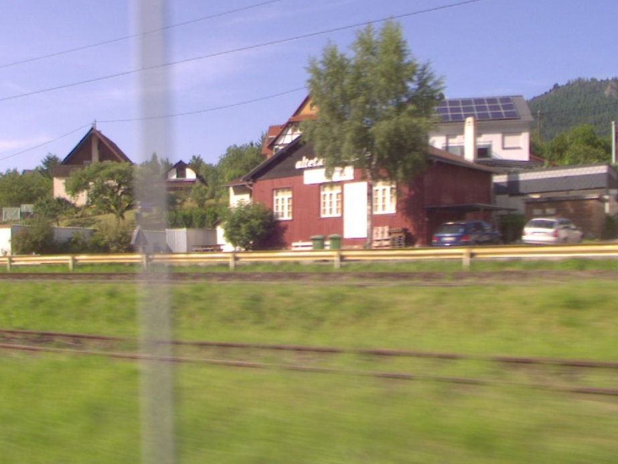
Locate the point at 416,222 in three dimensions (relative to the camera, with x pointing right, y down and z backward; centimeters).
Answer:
(572, -43, -3558)

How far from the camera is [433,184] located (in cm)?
3632

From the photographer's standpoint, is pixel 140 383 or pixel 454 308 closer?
pixel 140 383

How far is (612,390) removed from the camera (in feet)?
17.8

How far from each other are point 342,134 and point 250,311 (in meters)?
20.4

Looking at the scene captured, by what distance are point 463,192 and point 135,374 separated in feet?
113

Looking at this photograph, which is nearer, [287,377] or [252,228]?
[287,377]

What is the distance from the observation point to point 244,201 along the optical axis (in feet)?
138

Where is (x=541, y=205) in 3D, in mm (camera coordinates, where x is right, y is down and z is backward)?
(12874, -1382, -37584)

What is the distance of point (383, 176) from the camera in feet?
111

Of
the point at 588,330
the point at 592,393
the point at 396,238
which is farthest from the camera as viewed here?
the point at 396,238

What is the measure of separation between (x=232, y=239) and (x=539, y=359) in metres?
35.4

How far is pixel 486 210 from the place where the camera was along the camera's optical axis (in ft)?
125

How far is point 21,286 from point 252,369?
12127 mm

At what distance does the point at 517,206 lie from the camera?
142ft

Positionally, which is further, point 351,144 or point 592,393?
point 351,144

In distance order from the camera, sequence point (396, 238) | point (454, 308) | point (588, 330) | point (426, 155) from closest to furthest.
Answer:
point (588, 330), point (454, 308), point (426, 155), point (396, 238)

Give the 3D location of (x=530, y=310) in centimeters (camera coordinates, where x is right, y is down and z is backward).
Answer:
(343, 118, -1039)

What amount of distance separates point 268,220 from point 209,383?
35.7 m

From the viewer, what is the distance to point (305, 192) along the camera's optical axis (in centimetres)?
4071

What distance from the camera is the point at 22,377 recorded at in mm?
6562

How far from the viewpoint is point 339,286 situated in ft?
41.6

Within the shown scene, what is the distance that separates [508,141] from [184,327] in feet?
144
